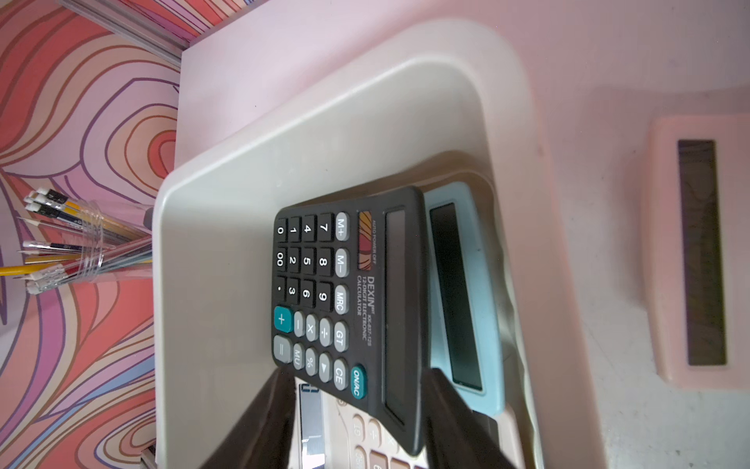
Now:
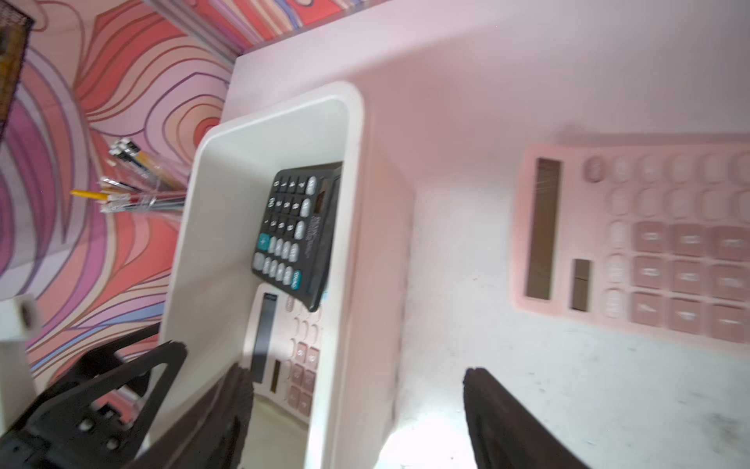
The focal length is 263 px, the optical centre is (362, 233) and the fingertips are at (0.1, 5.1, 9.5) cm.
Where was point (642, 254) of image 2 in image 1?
out of view
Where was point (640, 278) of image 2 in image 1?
out of view
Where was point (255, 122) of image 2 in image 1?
[233, 156]
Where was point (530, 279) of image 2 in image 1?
[690, 334]
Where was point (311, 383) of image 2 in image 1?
out of view
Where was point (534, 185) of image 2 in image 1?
[679, 183]
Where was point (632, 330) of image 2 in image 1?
out of view
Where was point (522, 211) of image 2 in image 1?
[665, 227]
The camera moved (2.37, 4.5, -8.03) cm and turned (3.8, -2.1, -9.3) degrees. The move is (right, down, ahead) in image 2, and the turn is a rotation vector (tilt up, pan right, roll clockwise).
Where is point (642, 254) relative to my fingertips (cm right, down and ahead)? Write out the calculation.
Same point in image 1: out of view, so can't triangulate
Depth: about 17.5 cm
Right of the camera = (x - centre x) * depth / focal length = (642 - 362) * 17.5 / 263 = 18.6 cm
Down from the camera = (y - centre y) * depth / focal length = (254 - 233) * 17.5 / 263 = 1.4 cm
Offset = (right, down, depth) - fingertips = (18.6, 1.4, 17.5) - (0.1, 5.1, 9.5) = (18.5, -3.7, 8.0) cm
Between the fingers? no
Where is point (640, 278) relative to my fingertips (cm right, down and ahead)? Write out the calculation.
Same point in image 1: out of view, so can't triangulate
Depth: about 17.2 cm
Right of the camera: about 18.3 cm
Down from the camera: about 2.7 cm
Offset = (right, down, depth) - fingertips = (18.3, 2.7, 17.2) - (0.1, 5.1, 9.5) = (18.2, -2.4, 7.7) cm
Between the fingers? no
